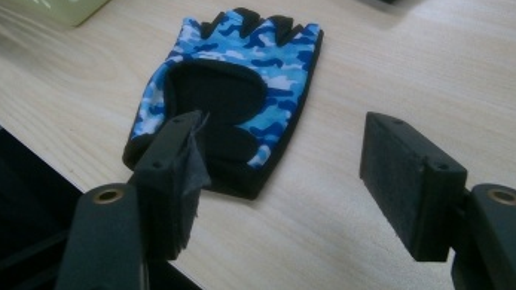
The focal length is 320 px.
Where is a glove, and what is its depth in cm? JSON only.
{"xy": [235, 72], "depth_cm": 17.9}
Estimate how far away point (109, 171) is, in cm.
16.9
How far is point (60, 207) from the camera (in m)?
0.27
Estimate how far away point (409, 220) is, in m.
0.08
